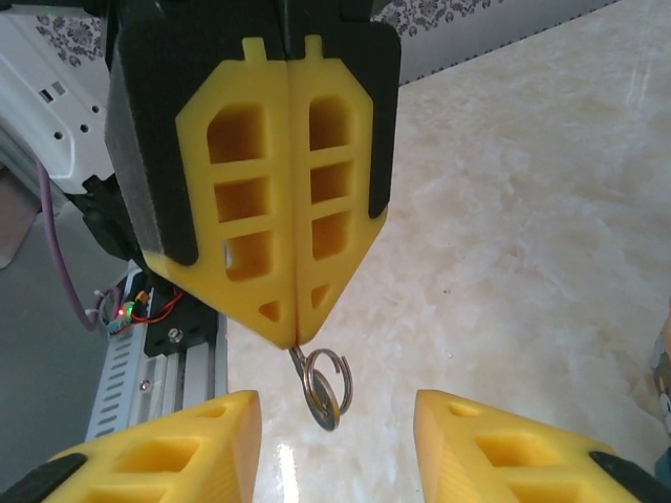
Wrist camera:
- Distance from the point at (65, 254) to the point at (415, 101), in millimetres?
= 526
- Which is nearer to us in this shot, the point at (403, 392) or the point at (277, 238)?
= point at (277, 238)
- What depth does the camera see the point at (415, 101) at, in millimetres?
= 567
- In this picture, how far from the camera is the point at (71, 165), in millimetres?
= 308
- Tell me the distance from the viewpoint to the point at (176, 127). Answer in millimetres.
= 65
